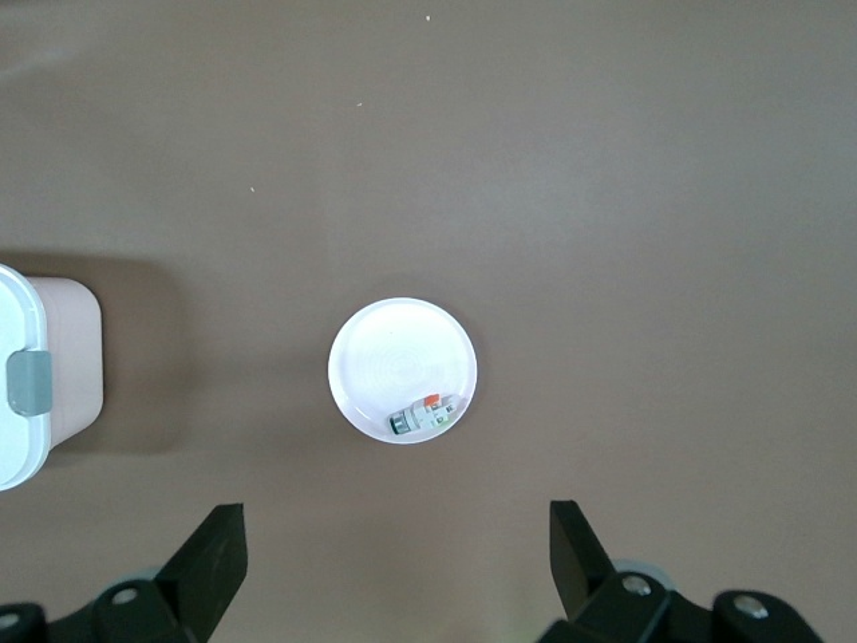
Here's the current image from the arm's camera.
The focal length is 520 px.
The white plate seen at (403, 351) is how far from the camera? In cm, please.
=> Its depth is about 65.6 cm.
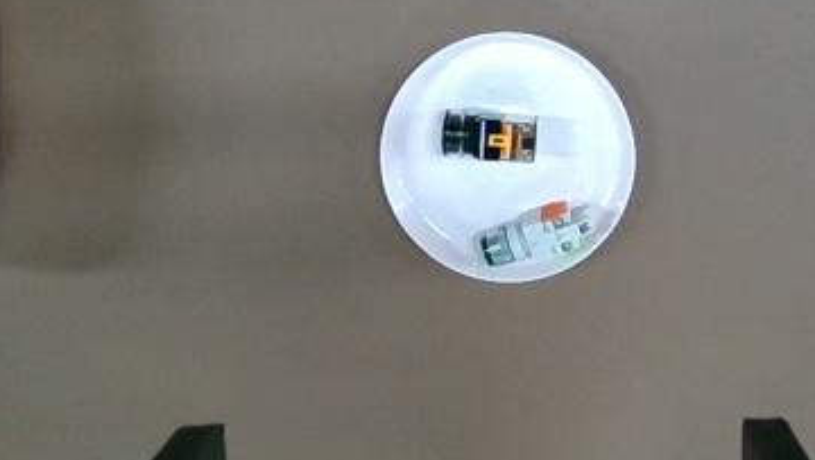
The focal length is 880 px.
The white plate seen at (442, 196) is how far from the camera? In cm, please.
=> Its depth is about 65.7 cm.
